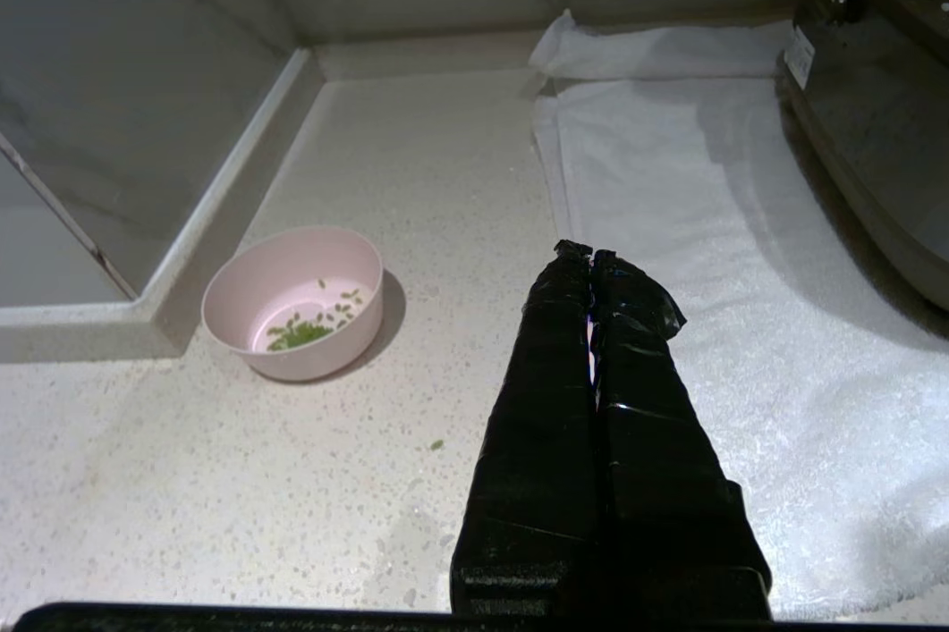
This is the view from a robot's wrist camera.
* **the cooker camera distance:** 30 cm
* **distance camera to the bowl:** 43 cm
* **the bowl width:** 12 cm
